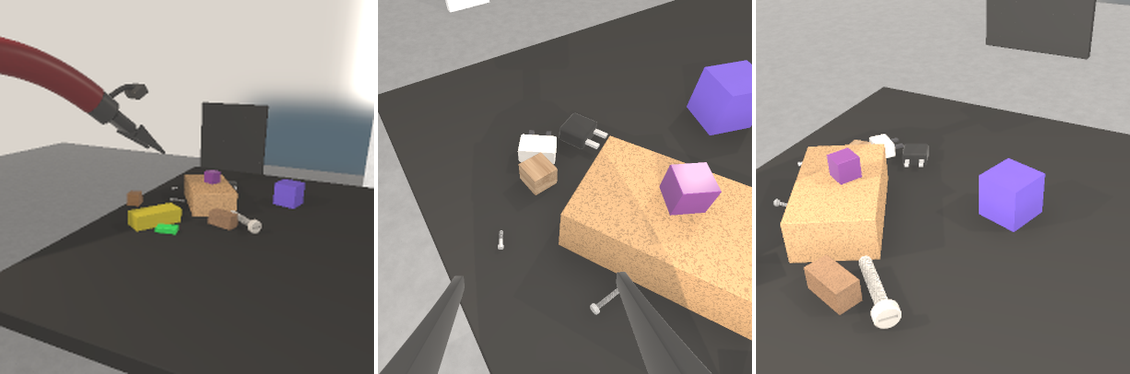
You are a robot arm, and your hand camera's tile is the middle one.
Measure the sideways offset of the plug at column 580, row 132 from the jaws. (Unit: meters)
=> right 0.052
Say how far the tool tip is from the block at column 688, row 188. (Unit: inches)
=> 6.0
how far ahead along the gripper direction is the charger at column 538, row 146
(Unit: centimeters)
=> 23.4
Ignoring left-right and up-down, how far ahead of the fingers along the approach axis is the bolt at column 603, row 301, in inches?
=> 4.0
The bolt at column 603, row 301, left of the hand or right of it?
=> right
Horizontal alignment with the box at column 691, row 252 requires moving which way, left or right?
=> right
